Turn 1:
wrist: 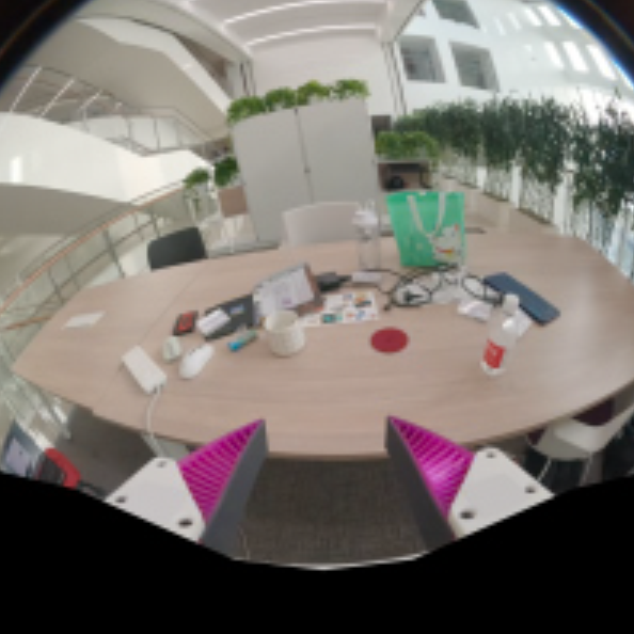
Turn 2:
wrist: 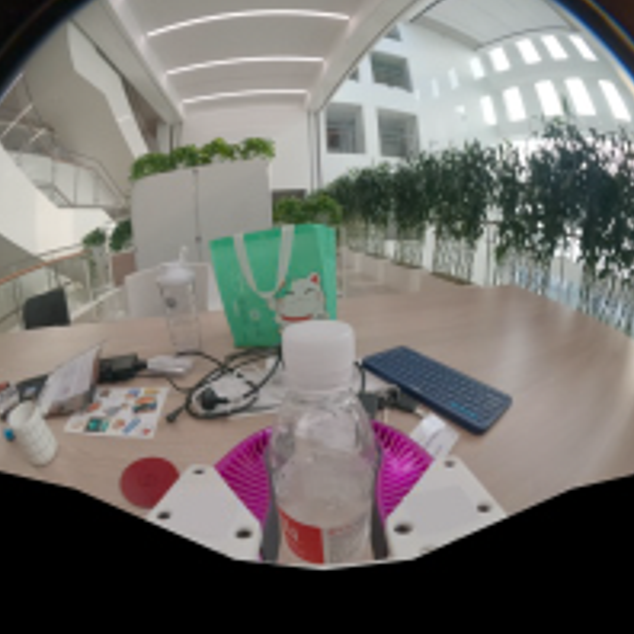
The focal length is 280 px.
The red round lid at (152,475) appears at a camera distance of 25.9cm.
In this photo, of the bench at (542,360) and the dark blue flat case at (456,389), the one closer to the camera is the dark blue flat case.
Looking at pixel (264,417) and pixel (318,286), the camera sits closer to pixel (264,417).
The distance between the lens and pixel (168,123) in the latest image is 534.5cm.
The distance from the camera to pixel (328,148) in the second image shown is 618.7cm.
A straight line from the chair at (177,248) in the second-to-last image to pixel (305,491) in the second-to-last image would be 163.9cm long.
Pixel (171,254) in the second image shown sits 248.0cm from the camera.
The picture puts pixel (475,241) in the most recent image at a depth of 240.3cm.
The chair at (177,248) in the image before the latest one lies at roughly 164.1cm from the camera.
